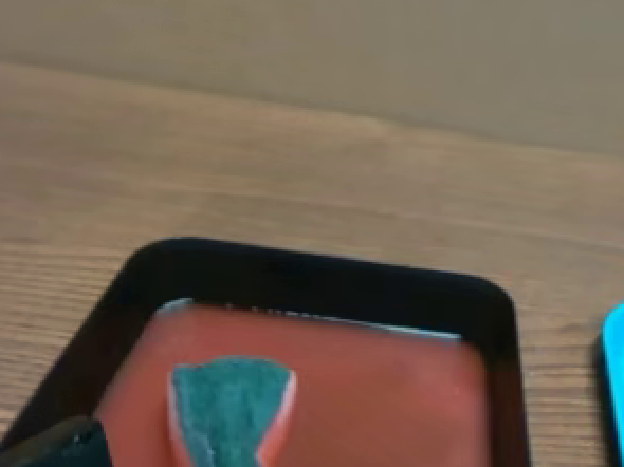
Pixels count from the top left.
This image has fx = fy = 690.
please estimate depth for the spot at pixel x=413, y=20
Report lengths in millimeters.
576 millimeters

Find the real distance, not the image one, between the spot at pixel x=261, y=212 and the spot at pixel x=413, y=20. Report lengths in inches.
9.1 inches

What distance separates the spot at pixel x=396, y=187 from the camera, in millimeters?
512 millimeters

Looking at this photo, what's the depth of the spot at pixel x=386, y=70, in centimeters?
60.4 centimeters

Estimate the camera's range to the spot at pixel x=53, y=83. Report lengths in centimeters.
63.6 centimeters

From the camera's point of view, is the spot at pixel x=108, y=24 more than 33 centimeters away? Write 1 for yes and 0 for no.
1

